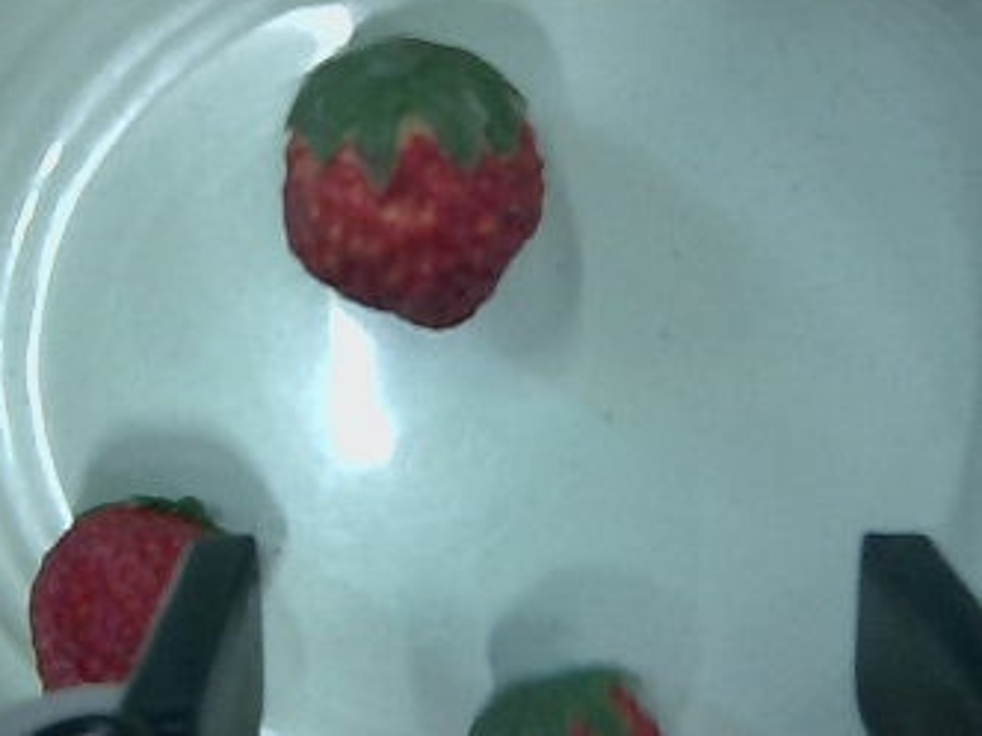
What's the straight-line gap from fingertip to the plate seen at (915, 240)? In m, please.

~0.064 m.

